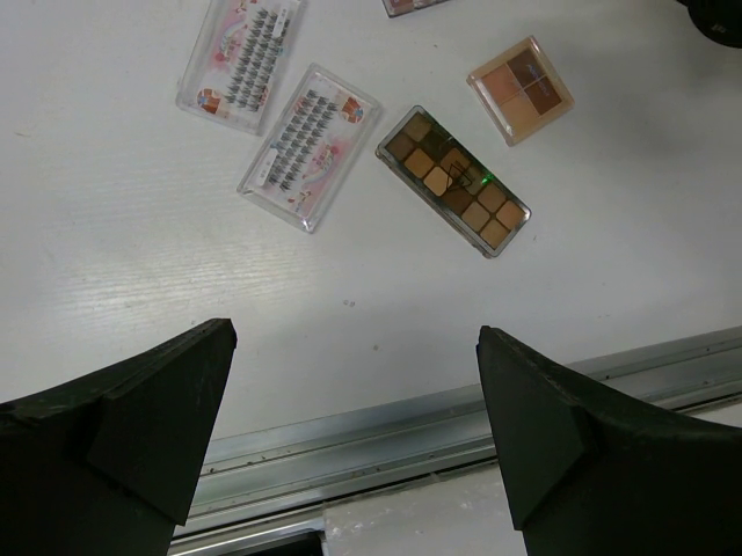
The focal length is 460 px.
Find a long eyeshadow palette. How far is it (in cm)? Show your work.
Location: (421, 151)
Opposite edges: (395, 128), (512, 237)
Apparent size = sqrt((512 - 395)**2 + (237 - 128)**2) = 160 px
True size ~ 13.0 cm
Depth = focal length * true size / apparent size = 460 * 13.0 / 160 = 37.4 cm
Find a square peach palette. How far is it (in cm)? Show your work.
Location: (522, 92)
Opposite edges: (499, 56), (543, 125)
Apparent size = sqrt((543 - 499)**2 + (125 - 56)**2) = 82 px
True size ~ 6.9 cm
Depth = focal length * true size / apparent size = 460 * 6.9 / 82 = 38.7 cm
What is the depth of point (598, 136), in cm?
39.2
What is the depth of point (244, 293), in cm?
34.3
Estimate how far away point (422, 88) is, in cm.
36.9
